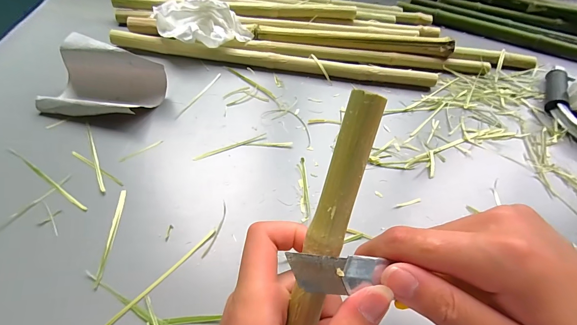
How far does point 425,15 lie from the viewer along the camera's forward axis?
1.799ft

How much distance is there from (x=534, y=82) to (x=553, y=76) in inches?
0.95

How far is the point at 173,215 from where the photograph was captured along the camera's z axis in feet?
0.88

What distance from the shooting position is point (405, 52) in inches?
17.90

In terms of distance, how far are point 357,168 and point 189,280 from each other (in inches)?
6.65

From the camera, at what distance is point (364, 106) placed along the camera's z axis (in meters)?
0.14

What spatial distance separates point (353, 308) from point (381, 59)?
40.4cm

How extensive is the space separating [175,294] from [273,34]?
372 millimetres

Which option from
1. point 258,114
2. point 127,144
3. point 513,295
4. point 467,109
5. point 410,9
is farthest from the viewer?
point 410,9

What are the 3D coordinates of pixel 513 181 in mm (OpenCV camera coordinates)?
(249, 21, 332)

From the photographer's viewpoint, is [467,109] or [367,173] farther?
[467,109]

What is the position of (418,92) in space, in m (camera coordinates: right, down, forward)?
(0.182, -0.098, 0.421)

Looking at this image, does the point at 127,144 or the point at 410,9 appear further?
the point at 410,9

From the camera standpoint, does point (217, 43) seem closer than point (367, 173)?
No

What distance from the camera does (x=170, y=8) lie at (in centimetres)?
40.3

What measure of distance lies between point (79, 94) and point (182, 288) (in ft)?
0.92

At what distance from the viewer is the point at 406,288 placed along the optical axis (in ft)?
0.47

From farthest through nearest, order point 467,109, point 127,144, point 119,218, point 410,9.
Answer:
1. point 410,9
2. point 467,109
3. point 127,144
4. point 119,218

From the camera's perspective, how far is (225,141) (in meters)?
0.33

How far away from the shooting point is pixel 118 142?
1.051 feet

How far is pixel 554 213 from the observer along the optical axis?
310mm

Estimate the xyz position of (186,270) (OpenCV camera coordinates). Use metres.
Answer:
(-0.081, 0.086, 0.238)

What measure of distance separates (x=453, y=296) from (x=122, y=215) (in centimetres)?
25.6
